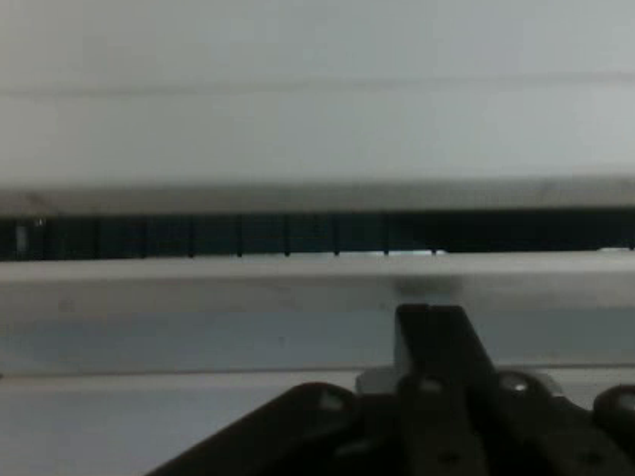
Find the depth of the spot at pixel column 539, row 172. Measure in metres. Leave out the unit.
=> 0.176
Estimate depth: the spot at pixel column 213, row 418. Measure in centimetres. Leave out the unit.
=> 46.0
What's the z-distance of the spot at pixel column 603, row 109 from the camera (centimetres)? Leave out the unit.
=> 17.9
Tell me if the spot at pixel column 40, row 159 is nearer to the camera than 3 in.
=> no
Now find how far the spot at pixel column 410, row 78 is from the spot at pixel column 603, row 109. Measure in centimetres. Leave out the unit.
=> 3.7
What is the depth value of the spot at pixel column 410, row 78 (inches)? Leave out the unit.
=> 7.1
